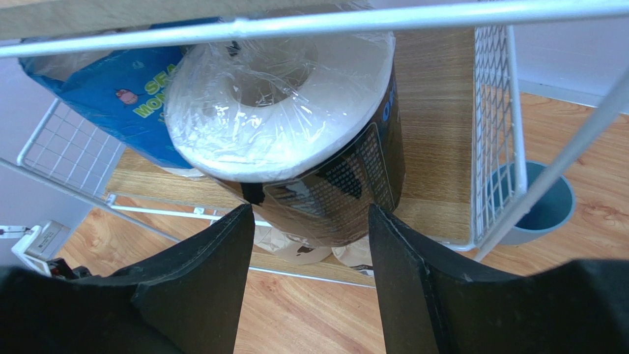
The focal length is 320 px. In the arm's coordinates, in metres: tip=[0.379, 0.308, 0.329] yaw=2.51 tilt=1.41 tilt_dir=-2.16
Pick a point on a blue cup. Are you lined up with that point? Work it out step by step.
Blue cup: pixel (543, 210)
Spot straight below the gripper: (309, 212)
Gap right in the image ≈ 0.197 m
Gap up in the image ≈ 0.080 m
Image right, in the arm's axes = (cos(yaw), sin(yaw)) = (cos(2.51), sin(2.51)) = (-0.807, 0.590)
Image up, in the arm's axes = (-sin(yaw), cos(yaw)) = (-0.590, -0.807)
Move = gap right × image right + gap up × image up = 0.197 × (-0.807, 0.590) + 0.080 × (-0.590, -0.807) = (-0.206, 0.052) m
Goal = tip + move = (0.379, 0.308) + (-0.206, 0.052) = (0.173, 0.360) m
Length of the move = √((-0.206)² + 0.052²) = 0.212 m
Lined up (within 0.02 m)? 0.212 ≥ 0.02, so no
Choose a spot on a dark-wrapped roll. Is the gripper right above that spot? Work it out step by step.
Dark-wrapped roll: pixel (325, 147)
Spot straight below the gripper: (309, 212)
Gap right in the image ≈ 0.020 m
Gap up in the image ≈ -0.004 m
Image right, in the arm's axes = (cos(yaw), sin(yaw)) = (cos(2.51), sin(2.51)) = (-0.807, 0.590)
Image up, in the arm's axes = (-sin(yaw), cos(yaw)) = (-0.590, -0.807)
Move = gap right × image right + gap up × image up = 0.020 × (-0.807, 0.590) + (-0.004) × (-0.590, -0.807) = (-0.014, 0.015) m
Goal = tip + move = (0.379, 0.308) + (-0.014, 0.015) = (0.365, 0.323) m
Length of the move = √((-0.014)² + 0.015²) = 0.021 m
Lined up (within 0.02 m)? 0.021 ≥ 0.02, so no
